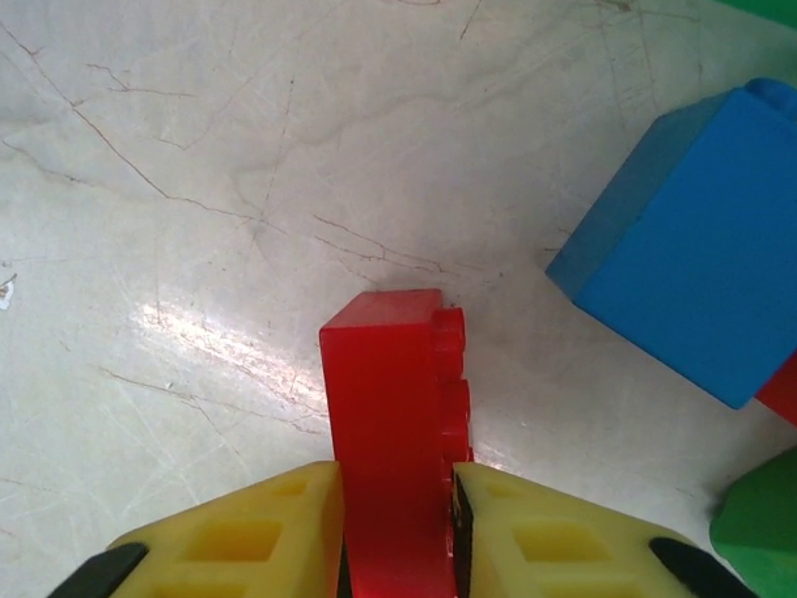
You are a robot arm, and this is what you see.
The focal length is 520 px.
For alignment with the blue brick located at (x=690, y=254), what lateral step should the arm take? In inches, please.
right by 1.7 inches
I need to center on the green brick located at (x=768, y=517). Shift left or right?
right
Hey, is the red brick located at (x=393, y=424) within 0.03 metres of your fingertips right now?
yes
